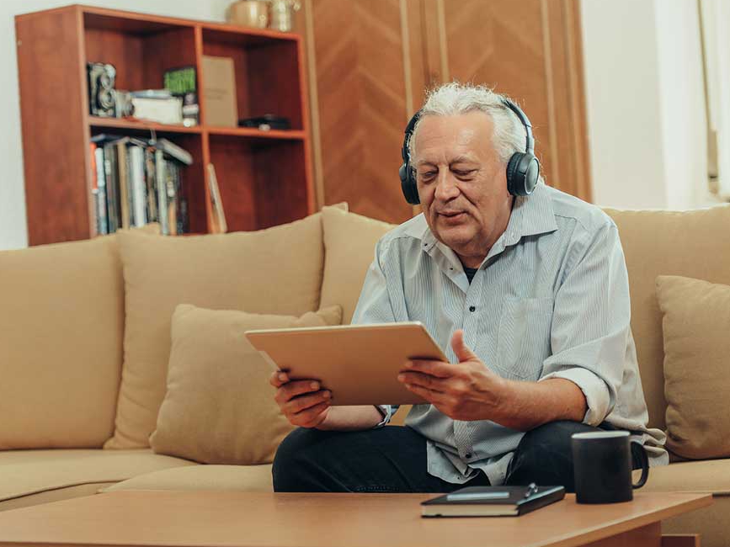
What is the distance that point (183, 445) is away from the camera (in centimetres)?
243

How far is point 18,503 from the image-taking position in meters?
2.19

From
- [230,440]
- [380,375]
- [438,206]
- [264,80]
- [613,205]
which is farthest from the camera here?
[264,80]

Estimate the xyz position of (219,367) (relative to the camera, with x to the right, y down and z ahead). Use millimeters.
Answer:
(-320, 206, 2426)

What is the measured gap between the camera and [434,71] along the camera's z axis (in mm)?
4050

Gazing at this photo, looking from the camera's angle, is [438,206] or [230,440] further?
[230,440]

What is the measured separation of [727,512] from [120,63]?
2.90 metres

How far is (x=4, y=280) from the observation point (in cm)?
279

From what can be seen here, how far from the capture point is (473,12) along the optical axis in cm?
396

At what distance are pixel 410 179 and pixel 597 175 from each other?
1.72m

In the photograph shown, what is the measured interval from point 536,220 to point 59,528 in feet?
3.11

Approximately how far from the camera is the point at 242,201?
435cm

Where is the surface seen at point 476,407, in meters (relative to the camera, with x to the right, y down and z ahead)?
(0.16, 0.20, 1.62)

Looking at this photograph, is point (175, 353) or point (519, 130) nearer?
point (519, 130)

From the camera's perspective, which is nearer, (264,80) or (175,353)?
(175,353)

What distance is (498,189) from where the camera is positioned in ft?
6.39

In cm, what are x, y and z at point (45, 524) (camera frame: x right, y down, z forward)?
(-46, 36, 159)

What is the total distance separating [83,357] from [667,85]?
77.5 inches

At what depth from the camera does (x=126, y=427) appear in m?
2.66

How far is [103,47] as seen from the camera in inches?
154

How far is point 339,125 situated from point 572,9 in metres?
1.05

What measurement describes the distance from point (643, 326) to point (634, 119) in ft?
5.03

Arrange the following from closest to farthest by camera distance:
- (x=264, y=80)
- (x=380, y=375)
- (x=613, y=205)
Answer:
(x=380, y=375), (x=613, y=205), (x=264, y=80)
